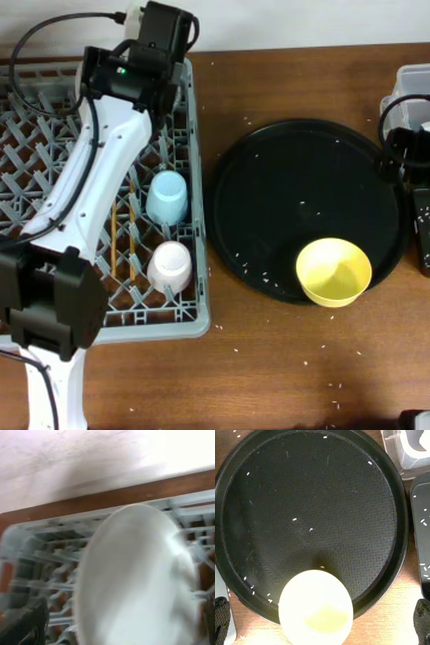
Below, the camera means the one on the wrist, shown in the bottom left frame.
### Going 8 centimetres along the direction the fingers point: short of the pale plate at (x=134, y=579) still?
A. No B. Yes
B

